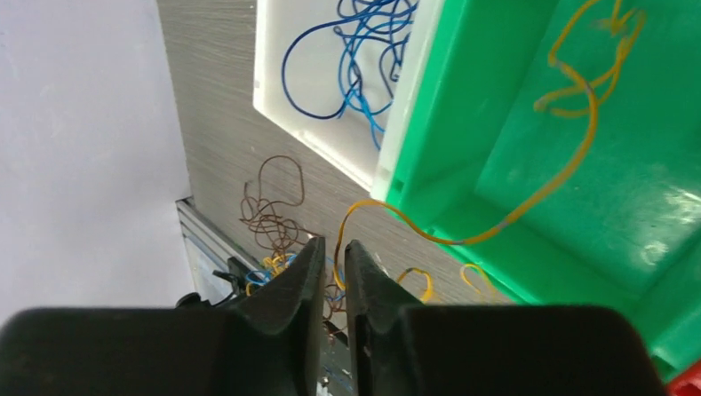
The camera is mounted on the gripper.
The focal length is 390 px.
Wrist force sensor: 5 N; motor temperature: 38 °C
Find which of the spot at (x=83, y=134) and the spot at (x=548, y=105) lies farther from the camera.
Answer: The spot at (x=83, y=134).
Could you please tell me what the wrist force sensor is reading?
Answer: The wrist force sensor is reading 5 N.
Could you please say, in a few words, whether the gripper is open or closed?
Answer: Nearly closed, around a yellow wire.
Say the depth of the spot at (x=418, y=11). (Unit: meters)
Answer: 0.144 meters.
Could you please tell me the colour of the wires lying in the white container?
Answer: The wires in the white container are blue.
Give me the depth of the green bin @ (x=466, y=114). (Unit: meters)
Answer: 0.173 meters.
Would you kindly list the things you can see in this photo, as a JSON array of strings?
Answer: ["black gripper fingers", "green bin", "white container", "blue wires", "yellow wires", "brown wires", "grey tabletop", "red object at the edge"]
